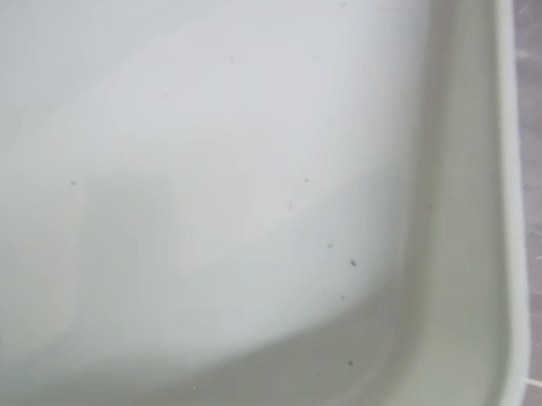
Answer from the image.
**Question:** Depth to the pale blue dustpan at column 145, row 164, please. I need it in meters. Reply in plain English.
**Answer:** From the viewpoint of this photo, the pale blue dustpan at column 145, row 164 is 0.097 m away.

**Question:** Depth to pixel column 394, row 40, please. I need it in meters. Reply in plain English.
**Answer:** From the viewpoint of this photo, pixel column 394, row 40 is 0.109 m away.

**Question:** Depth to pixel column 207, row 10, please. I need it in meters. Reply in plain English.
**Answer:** From the viewpoint of this photo, pixel column 207, row 10 is 0.100 m away.

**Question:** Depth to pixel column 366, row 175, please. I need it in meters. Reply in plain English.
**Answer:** From the viewpoint of this photo, pixel column 366, row 175 is 0.108 m away.

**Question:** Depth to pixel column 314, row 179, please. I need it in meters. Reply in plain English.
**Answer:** From the viewpoint of this photo, pixel column 314, row 179 is 0.106 m away.

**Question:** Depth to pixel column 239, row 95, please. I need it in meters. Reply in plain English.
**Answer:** From the viewpoint of this photo, pixel column 239, row 95 is 0.103 m away.

